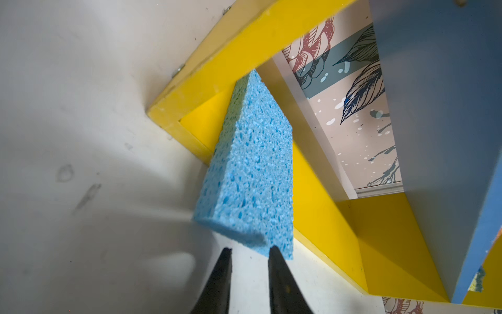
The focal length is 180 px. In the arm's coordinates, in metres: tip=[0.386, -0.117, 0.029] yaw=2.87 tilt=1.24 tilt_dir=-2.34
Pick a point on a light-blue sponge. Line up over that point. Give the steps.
Light-blue sponge: at (244, 204)
Spot straight below the gripper: (249, 253)
Error right in the image ≈ -0.013 m
Error up in the image ≈ 0.021 m
Image right, in the arm's axes = (cos(yaw), sin(yaw)) = (cos(2.87), sin(2.87)) = (-0.963, 0.268)
Image up, in the arm's axes = (-sin(yaw), cos(yaw)) = (-0.268, -0.963)
Move = error right · image right + error up · image up = -0.013 · (-0.963, 0.268) + 0.021 · (-0.268, -0.963) = (0.007, -0.024) m
Goal = tip + move = (0.386, -0.117) + (0.007, -0.024) = (0.393, -0.141) m
Distance to move = √(0.007² + (-0.024)²) = 0.025 m
Lined up already (within 0.02 m)? 0.025 ≥ 0.02, so no
